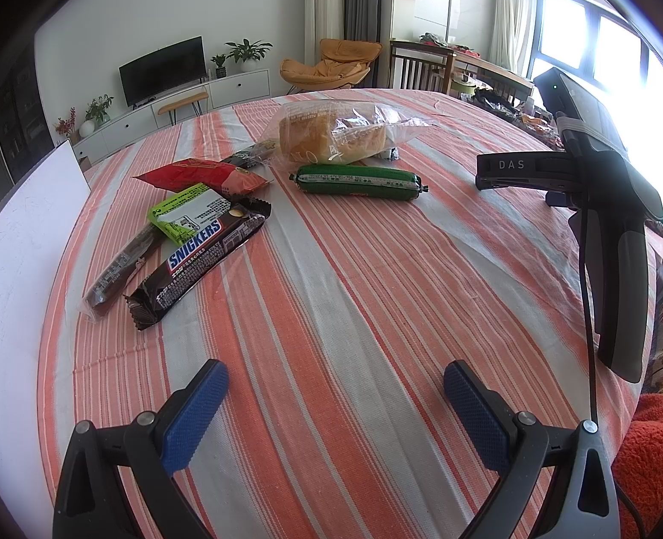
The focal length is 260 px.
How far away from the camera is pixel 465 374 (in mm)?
90

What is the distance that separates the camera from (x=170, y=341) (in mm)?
122

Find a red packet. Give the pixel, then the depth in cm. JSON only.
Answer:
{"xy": [195, 175], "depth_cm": 19.4}

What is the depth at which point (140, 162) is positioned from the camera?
11.79 inches

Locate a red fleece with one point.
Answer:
(647, 455)

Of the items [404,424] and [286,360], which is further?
[286,360]

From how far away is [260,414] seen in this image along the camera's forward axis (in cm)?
10.1

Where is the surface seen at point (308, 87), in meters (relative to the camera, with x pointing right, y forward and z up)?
(-0.168, 1.589, 1.342)

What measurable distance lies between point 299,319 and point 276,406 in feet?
0.152

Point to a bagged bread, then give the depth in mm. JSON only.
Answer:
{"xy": [331, 133], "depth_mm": 174}

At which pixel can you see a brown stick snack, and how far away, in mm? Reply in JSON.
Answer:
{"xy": [118, 269], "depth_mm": 140}

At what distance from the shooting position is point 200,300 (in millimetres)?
141

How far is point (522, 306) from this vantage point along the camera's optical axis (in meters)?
0.135

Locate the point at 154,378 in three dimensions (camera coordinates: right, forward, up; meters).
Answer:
(-0.095, 0.107, -0.056)

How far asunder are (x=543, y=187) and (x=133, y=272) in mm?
298

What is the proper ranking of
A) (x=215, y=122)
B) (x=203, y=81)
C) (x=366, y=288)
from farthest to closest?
(x=203, y=81), (x=215, y=122), (x=366, y=288)

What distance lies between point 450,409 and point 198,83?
2.963 meters

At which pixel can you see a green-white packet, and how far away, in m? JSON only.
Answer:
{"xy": [188, 212], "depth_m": 0.167}

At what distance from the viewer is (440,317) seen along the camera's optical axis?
0.435 feet

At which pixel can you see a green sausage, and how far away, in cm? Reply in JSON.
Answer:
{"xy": [359, 184], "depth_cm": 19.2}

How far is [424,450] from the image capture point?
3.48 inches

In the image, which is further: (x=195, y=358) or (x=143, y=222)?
(x=143, y=222)

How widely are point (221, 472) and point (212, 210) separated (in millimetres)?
165
